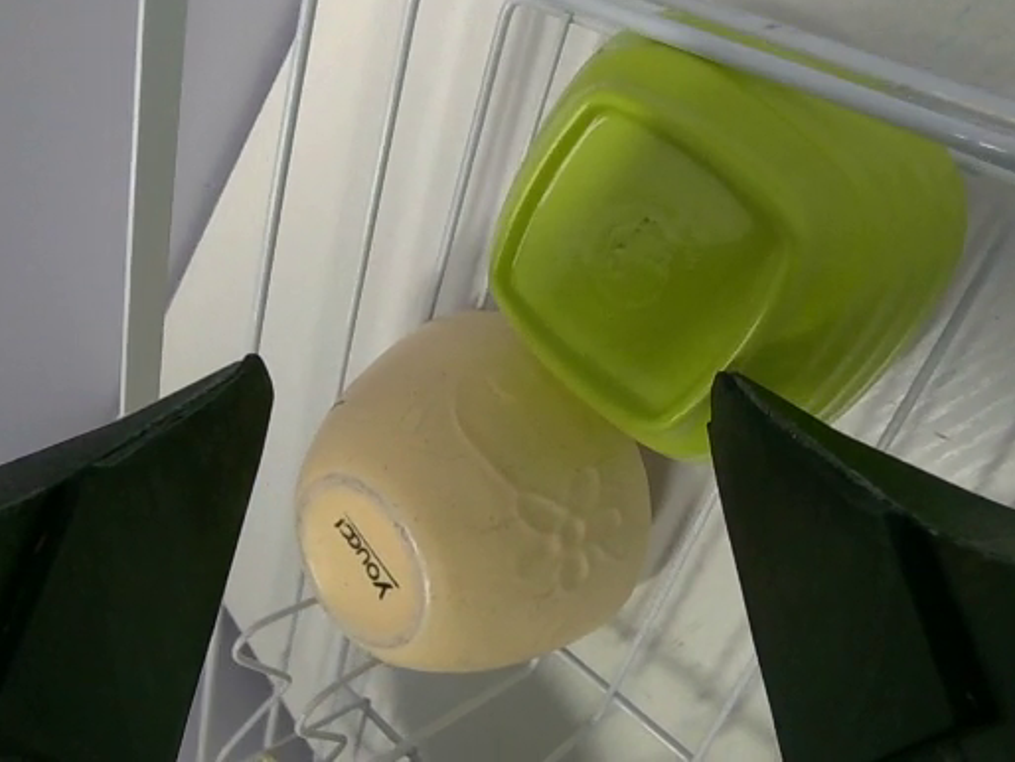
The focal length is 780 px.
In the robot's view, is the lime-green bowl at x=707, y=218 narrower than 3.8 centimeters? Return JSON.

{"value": false}

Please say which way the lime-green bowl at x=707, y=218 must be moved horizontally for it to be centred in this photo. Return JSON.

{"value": "left"}

